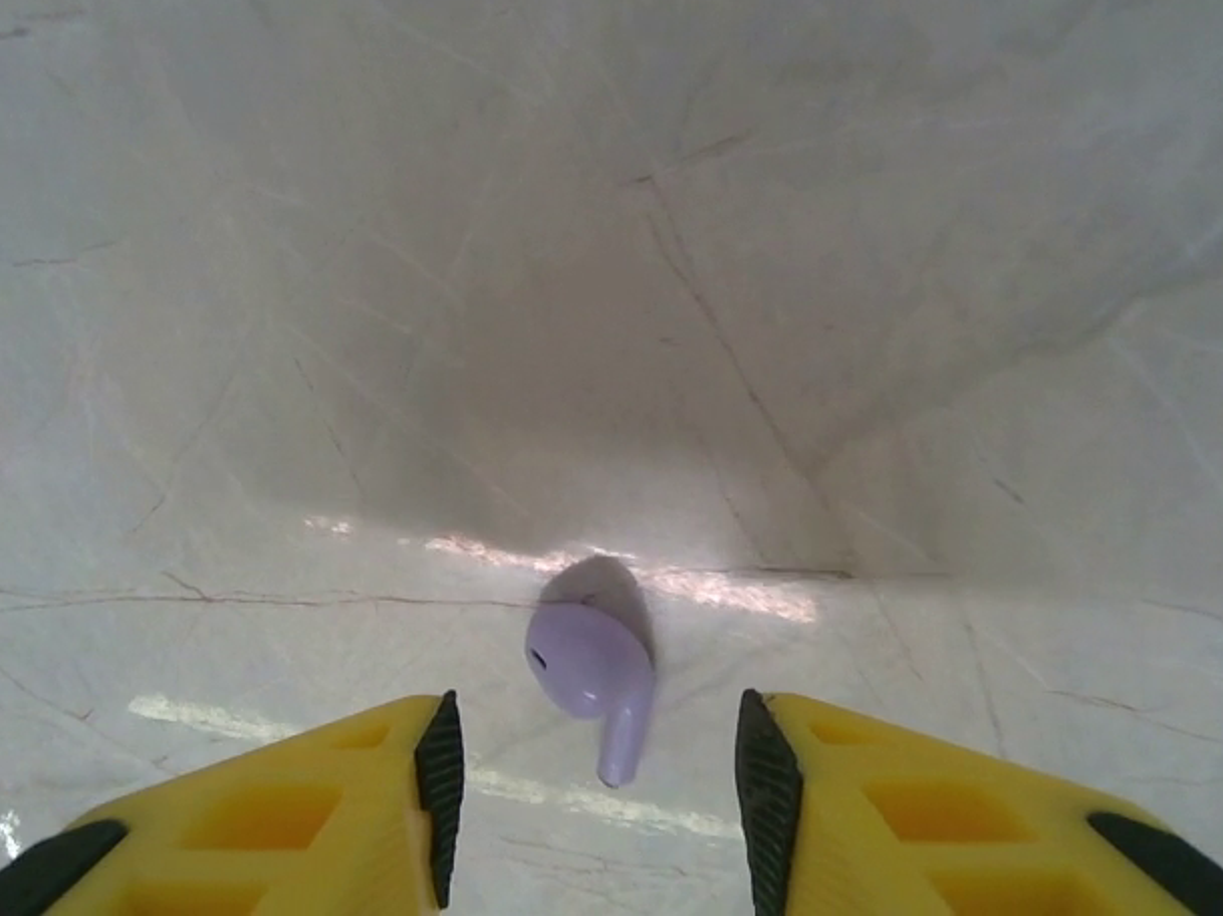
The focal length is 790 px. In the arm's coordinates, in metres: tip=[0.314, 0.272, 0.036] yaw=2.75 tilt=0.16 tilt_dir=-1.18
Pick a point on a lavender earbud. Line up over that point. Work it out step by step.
Lavender earbud: pixel (591, 665)
Where the gripper would land: (613, 632)
Offset right in the picture ≈ -0.003 m
Offset up in the picture ≈ -0.004 m
Picture right, in the arm's axes = (cos(yaw), sin(yaw)) = (cos(2.75), sin(2.75)) = (-0.924, 0.382)
Picture up, in the arm's axes = (-sin(yaw), cos(yaw)) = (-0.382, -0.924)
Move = offset right · picture right + offset up · picture up = -0.003 · (-0.924, 0.382) + (-0.004) · (-0.382, -0.924) = (0.004, 0.003) m
Target = tip + move = (0.314, 0.272) + (0.004, 0.003) = (0.318, 0.275) m
Length of the move = √(0.004² + 0.003²) = 0.005 m
Lined up before the move (within 0.02 m)? 0.005 < 0.02, so yes
